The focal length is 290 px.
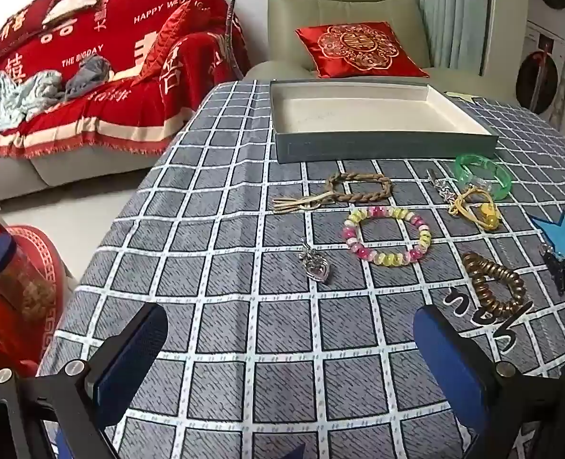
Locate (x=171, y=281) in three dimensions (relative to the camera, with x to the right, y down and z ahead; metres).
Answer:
(-0.083, 0.039, 0.205)

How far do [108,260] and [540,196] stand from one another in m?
0.47

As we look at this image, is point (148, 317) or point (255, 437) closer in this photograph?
point (148, 317)

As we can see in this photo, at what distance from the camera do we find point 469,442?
0.10 m

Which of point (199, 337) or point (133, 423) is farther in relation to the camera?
point (199, 337)

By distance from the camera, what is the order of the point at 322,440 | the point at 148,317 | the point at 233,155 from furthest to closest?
1. the point at 233,155
2. the point at 322,440
3. the point at 148,317

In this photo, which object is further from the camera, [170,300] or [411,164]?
[411,164]

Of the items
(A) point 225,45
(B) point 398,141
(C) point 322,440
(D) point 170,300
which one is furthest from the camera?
(A) point 225,45

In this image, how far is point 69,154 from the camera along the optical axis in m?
0.97

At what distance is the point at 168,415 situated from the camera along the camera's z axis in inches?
5.24

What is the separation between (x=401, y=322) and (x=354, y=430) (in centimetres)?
7.5

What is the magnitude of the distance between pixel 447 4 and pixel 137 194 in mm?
1517

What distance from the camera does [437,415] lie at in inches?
4.83

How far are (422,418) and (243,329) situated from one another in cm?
12.0

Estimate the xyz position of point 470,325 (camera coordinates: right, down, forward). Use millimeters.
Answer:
(125, 66, 160)

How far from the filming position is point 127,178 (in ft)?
4.36

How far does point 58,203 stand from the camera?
1230mm

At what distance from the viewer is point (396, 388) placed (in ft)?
0.46

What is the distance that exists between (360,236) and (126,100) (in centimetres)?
105.3

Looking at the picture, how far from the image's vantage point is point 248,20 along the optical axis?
55.30 inches

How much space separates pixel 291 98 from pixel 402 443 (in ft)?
1.55

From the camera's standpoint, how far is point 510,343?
0.14m

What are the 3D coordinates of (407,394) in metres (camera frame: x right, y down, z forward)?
(0.069, 0.093, 0.135)
